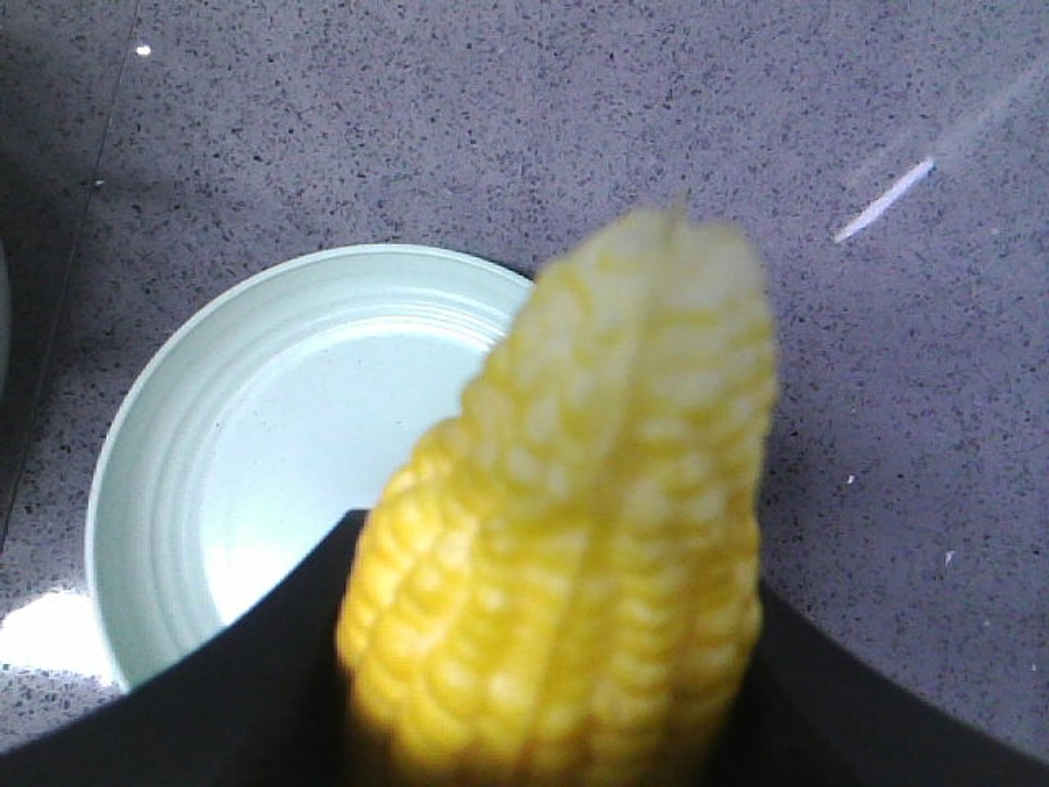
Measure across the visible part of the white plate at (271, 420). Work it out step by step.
Actual span ≈ 16.6 cm
Opposite edges: (88, 573), (468, 256)
Apparent span = √((468 - 88)² + (573 - 256)²) = 495 px
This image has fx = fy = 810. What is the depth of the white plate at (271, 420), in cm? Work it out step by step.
Distance = focal length · actual span / apparent span = 810 · 16.6 / 495 = 27.2 cm
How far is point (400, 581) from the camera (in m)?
0.078
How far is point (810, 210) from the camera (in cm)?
34.0
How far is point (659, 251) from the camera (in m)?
0.077
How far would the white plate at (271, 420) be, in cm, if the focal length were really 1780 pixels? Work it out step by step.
Distance = focal length · actual span / apparent span = 1780 · 16.6 / 495 = 59.7 cm
